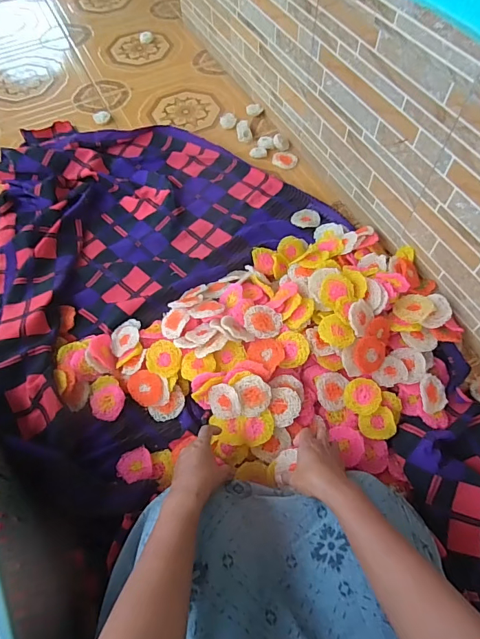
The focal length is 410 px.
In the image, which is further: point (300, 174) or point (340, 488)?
point (300, 174)

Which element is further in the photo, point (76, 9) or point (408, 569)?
point (76, 9)

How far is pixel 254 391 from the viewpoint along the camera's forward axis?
678 mm

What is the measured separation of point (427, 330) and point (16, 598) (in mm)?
716

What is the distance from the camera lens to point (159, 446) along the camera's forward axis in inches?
27.83

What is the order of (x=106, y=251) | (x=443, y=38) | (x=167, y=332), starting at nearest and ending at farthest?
(x=443, y=38), (x=167, y=332), (x=106, y=251)

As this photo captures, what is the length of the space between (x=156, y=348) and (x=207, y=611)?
0.408m

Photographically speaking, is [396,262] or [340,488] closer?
[340,488]

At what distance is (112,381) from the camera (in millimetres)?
752

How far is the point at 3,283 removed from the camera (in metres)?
0.874

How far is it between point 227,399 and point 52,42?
4.451 feet

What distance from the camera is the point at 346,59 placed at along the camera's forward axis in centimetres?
77.6

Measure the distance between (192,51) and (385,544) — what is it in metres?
1.434

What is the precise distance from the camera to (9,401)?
730 mm

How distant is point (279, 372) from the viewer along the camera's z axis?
730 mm

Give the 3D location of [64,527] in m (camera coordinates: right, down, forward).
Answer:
(-0.267, 0.317, 0.625)

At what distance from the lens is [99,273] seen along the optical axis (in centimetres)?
88.5

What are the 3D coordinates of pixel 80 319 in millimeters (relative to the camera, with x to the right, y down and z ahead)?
(-325, 1, 834)

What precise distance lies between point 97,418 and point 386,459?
19.60 inches

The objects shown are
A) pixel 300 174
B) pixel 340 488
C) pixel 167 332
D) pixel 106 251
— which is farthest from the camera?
pixel 300 174

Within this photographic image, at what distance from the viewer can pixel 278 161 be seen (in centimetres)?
104.6

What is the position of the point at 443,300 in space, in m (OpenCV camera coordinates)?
(0.371, -0.034, 0.747)

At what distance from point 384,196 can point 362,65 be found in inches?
9.50
